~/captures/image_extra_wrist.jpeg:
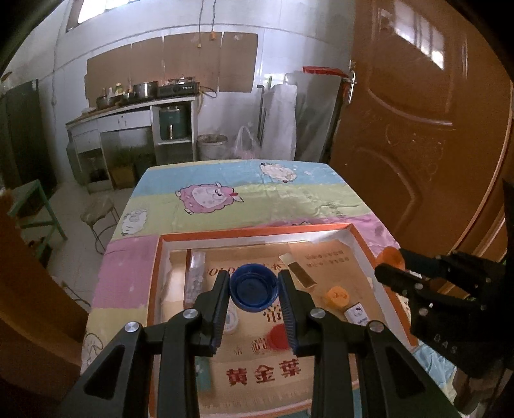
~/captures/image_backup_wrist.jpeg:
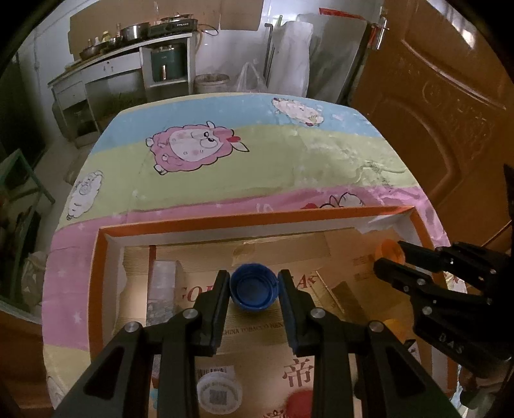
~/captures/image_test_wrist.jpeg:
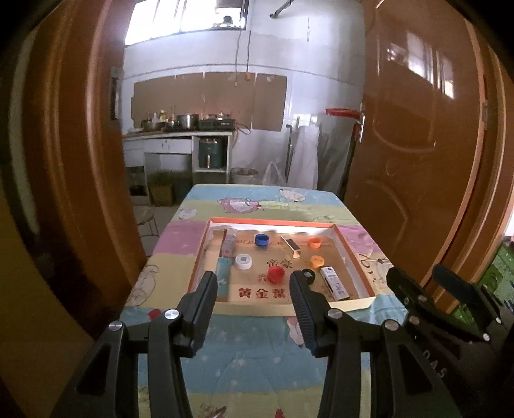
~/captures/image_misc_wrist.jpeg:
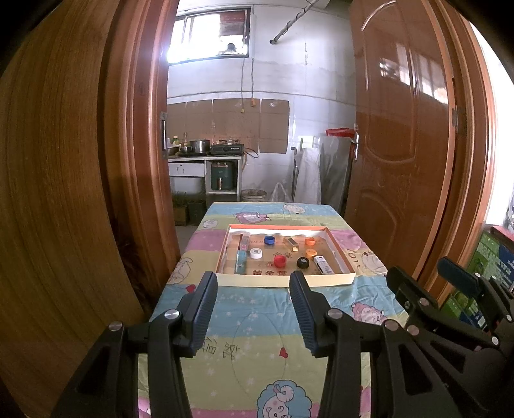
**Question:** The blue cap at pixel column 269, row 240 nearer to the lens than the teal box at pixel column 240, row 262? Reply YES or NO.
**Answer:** NO.

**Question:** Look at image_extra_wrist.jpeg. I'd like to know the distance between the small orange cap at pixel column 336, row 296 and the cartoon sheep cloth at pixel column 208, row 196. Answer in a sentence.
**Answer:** They're about 29.2 centimetres apart.

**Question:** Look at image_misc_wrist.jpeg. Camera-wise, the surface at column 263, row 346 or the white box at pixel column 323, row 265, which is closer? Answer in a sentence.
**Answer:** It's the surface at column 263, row 346.

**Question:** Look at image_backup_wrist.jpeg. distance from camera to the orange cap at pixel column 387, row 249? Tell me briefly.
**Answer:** 14.3 centimetres from the camera.

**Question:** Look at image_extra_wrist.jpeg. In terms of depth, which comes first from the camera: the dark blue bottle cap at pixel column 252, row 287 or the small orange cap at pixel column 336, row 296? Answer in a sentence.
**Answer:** The dark blue bottle cap is the nearer one.

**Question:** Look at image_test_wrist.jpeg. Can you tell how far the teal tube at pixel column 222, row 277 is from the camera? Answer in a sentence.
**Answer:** The teal tube at pixel column 222, row 277 sits about 31.5 centimetres away.

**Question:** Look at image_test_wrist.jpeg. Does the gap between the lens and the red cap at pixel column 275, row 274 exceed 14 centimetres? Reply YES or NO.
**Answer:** YES.

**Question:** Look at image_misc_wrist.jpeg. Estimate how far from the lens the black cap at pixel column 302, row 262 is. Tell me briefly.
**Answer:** Looks like 44.5 centimetres.

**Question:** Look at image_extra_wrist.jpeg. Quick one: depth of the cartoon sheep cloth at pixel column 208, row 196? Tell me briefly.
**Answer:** Around 38.3 centimetres.

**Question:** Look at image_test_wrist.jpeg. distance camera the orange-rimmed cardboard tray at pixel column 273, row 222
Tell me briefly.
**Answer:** Somewhere near 44.6 centimetres.

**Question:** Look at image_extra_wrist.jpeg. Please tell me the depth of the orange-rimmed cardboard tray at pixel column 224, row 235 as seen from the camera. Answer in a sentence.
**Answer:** The depth is 26.9 centimetres.

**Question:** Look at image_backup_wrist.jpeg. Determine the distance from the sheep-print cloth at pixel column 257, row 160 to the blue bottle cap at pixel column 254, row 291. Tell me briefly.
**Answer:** About 15.0 centimetres.

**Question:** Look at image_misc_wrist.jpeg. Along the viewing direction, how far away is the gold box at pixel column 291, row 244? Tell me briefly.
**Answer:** Roughly 50.4 centimetres from the viewpoint.

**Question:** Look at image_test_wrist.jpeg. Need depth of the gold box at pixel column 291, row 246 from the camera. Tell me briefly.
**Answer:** Somewhere near 38.1 centimetres.

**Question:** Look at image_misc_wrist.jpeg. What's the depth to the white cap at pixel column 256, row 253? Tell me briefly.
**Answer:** Roughly 47.2 centimetres.

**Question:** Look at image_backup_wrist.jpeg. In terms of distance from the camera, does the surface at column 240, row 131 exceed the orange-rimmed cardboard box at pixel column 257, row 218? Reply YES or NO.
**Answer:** YES.

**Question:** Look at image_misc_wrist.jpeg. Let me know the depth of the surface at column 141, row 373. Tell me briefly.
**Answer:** Maybe 18.9 centimetres.

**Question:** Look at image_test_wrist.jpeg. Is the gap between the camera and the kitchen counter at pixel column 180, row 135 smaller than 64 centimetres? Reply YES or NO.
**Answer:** NO.

